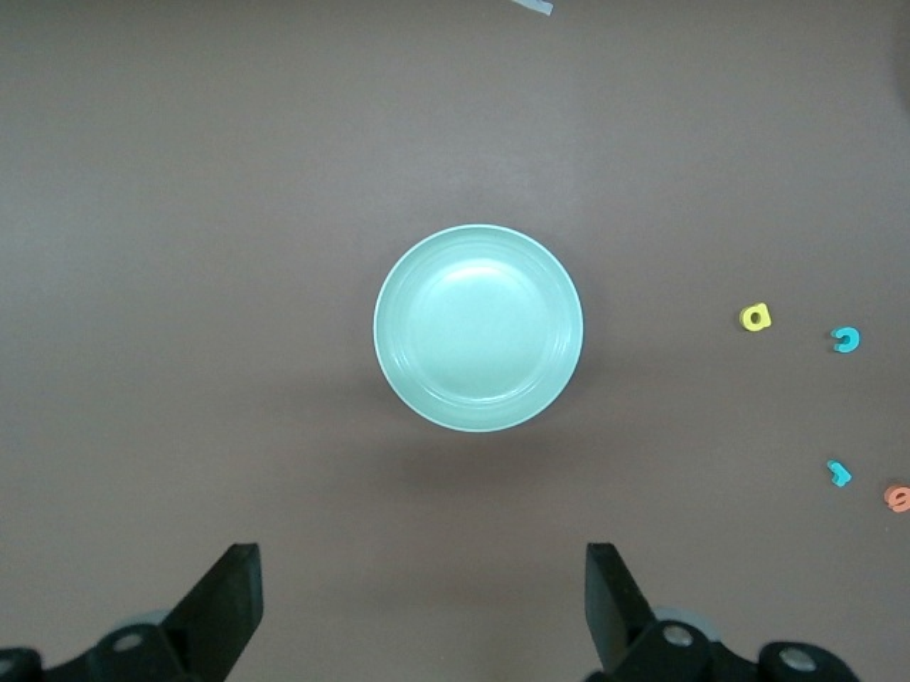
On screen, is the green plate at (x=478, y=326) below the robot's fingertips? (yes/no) No
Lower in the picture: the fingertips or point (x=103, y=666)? Point (x=103, y=666)
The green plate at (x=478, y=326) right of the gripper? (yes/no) Yes
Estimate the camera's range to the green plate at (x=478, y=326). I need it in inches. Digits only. 21.1
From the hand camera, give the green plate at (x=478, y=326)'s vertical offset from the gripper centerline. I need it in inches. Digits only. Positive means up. 2.0
